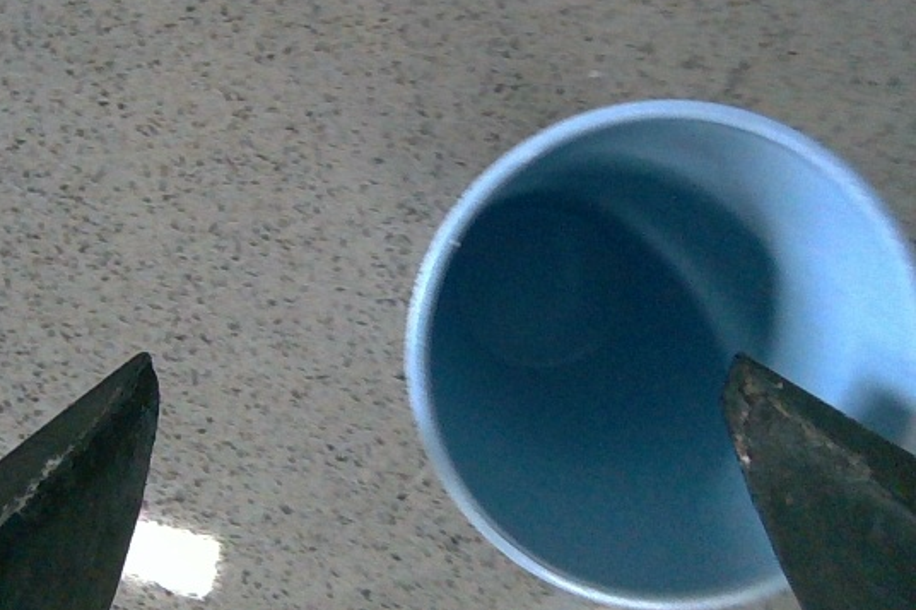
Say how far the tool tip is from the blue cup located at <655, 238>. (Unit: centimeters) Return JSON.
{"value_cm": 10.9}
